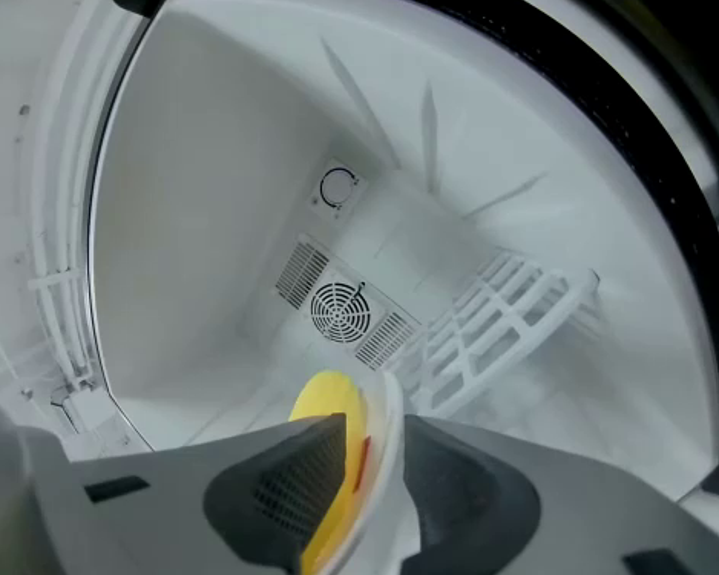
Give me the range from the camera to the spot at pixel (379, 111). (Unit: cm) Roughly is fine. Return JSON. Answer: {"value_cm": 10}
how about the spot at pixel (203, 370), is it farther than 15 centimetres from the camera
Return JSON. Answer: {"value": true}
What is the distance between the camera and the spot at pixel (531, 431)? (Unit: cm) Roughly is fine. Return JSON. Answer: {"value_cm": 19}
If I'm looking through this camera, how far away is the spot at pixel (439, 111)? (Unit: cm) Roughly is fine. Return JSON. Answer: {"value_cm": 6}
